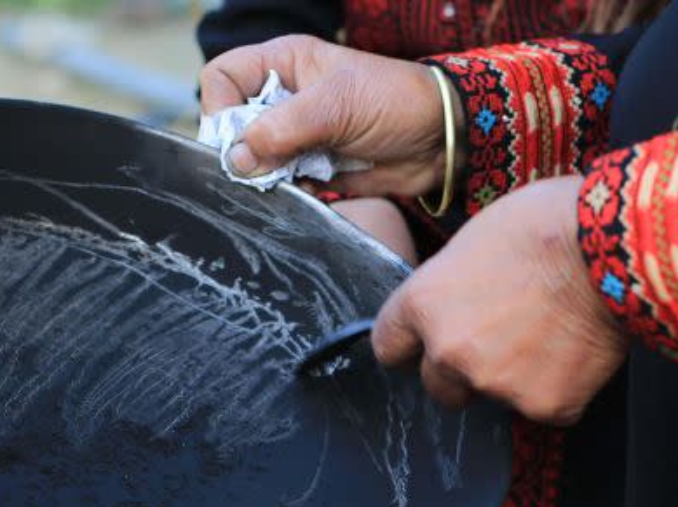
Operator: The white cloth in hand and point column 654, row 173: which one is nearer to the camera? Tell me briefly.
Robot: It's point column 654, row 173.
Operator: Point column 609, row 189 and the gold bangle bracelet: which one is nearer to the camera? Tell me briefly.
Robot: It's point column 609, row 189.
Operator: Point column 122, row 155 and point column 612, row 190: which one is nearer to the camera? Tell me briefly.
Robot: It's point column 612, row 190.
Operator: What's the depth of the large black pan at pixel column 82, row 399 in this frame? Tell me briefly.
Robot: Around 1151 millimetres.
